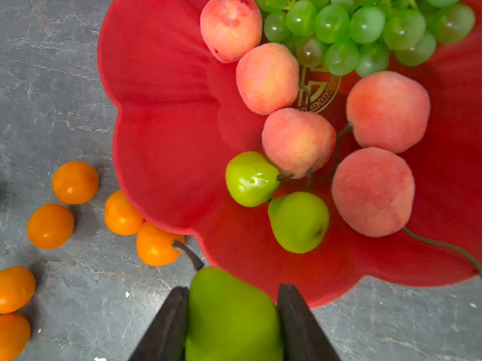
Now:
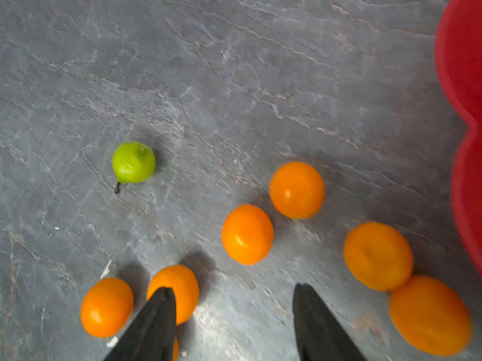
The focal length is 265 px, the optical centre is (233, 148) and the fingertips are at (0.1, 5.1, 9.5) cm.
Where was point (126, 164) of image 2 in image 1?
out of view
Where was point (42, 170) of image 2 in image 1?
out of view
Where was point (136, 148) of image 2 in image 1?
out of view
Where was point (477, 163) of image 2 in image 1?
[126, 129]
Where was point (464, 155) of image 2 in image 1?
[116, 128]
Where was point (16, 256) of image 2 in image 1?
out of view
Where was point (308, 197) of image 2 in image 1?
[84, 185]
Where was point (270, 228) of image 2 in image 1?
[69, 216]
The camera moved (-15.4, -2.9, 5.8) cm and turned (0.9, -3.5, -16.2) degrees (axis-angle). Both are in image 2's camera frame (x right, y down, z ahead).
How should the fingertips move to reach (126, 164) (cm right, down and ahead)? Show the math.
Same point in image 1: out of view, so can't triangulate
Estimated depth ≈ 18.5 cm
Right of the camera = (x − centre x) × depth / focal length = (126 − 233) × 18.5 / 265 = -7.5 cm
Down from the camera = (y − centre y) × depth / focal length = (164 − 148) × 18.5 / 265 = 1.1 cm
Offset = (right, down, depth) − fingertips = (-7.5, 1.1, 18.5) − (0.1, 5.1, 9.5) = (-7.6, -4.0, 9.0) cm
Would closing now pinch that exact spot? no
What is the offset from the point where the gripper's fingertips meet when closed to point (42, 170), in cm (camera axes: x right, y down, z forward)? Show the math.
Same point in image 1: out of view, so can't triangulate
Estimated depth ≈ 23.9 cm
Right of the camera ≈ -17.2 cm
Down from the camera ≈ 1.8 cm
Offset = (right, down, depth) − fingertips = (-17.2, 1.8, 23.9) − (0.1, 5.1, 9.5) = (-17.3, -3.3, 14.4) cm
Would closing now pinch that exact spot? no
